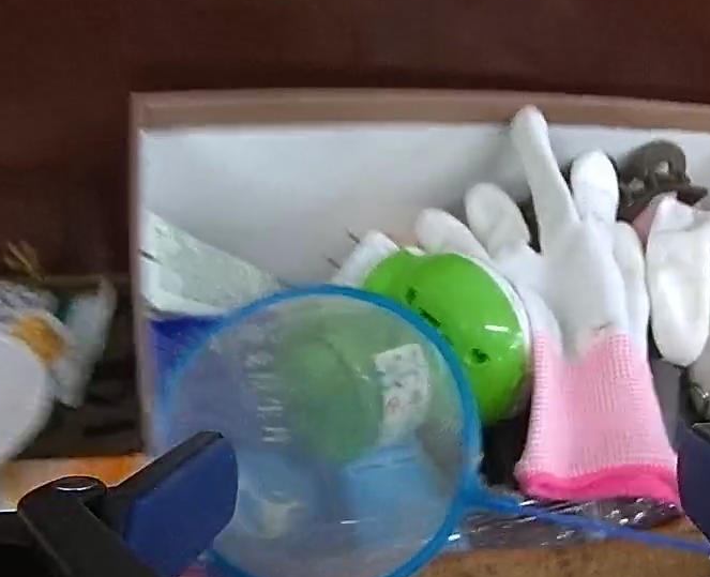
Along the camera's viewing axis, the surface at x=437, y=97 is 0.32 m out.
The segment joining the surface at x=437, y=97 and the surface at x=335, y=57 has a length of 0.04 m.
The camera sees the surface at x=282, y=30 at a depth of 0.29 m.
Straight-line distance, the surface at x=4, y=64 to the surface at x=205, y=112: 0.08 m.
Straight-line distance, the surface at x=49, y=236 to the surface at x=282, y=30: 0.14 m.
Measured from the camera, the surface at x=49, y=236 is 0.34 m away.
